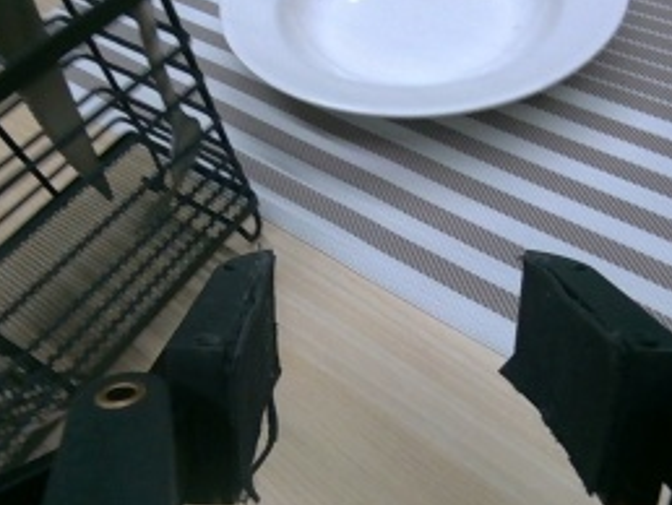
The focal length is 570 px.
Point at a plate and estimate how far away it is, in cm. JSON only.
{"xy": [423, 14], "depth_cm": 32.3}
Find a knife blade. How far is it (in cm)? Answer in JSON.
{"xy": [56, 113], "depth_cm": 20.9}
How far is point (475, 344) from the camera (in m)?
0.218
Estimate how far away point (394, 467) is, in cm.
19.6
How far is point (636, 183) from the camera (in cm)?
25.2
